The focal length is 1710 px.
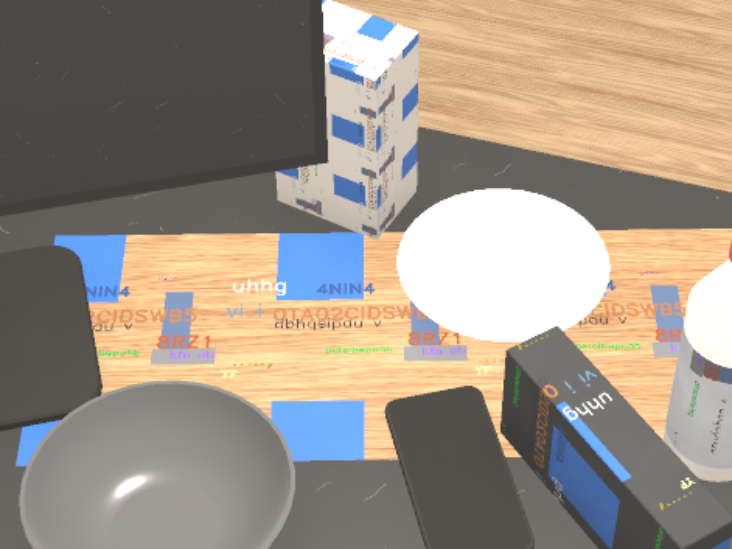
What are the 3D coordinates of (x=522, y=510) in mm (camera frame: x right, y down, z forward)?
(106, 160, 1156)

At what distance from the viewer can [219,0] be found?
109.6cm

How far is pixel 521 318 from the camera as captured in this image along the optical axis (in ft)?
4.206

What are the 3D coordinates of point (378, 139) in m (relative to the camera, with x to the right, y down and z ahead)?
(0.009, -0.100, 1.272)

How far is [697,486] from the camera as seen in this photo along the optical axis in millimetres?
1067

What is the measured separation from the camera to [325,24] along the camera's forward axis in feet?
4.174

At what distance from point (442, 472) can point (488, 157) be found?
0.333m

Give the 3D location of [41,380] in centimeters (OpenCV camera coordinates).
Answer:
(-23.1, 7.5, 123.9)

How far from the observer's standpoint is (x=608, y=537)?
44.13 inches

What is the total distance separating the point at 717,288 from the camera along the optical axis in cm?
108.0

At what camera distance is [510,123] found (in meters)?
2.449

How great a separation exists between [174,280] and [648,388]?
369 millimetres

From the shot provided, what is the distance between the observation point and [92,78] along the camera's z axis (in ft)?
3.666

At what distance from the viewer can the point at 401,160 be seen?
133.0 cm
